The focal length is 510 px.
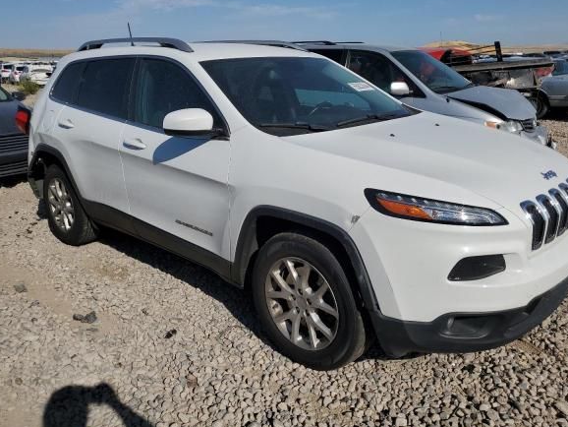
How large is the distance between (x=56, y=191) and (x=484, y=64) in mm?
7557

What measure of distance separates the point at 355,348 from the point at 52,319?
7.11ft

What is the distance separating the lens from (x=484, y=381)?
2799 millimetres

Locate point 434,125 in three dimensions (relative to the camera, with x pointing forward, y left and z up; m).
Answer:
(3.41, -1.02, 0.60)

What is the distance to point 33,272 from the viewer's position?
14.1 ft

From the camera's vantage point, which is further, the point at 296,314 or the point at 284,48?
the point at 284,48

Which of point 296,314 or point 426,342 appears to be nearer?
point 426,342

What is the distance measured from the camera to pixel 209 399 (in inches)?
108

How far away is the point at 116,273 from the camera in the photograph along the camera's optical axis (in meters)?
4.28

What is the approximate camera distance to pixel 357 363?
2.98 metres

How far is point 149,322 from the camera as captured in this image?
11.5ft

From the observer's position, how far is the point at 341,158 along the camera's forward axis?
2.59 meters

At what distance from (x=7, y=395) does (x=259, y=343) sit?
4.66ft

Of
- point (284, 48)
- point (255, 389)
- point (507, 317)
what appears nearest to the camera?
point (507, 317)

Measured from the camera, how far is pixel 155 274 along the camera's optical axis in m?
4.21

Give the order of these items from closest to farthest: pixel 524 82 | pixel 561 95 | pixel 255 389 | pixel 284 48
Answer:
pixel 255 389 → pixel 284 48 → pixel 524 82 → pixel 561 95

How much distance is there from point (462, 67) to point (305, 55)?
5702 millimetres

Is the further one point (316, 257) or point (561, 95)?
point (561, 95)

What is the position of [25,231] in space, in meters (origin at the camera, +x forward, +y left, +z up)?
(5.27, 2.66, -0.19)

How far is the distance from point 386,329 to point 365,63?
205 inches

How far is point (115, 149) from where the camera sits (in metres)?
3.78

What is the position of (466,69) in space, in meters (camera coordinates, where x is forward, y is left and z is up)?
(8.55, -3.10, 2.45)

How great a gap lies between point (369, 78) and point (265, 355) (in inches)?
188
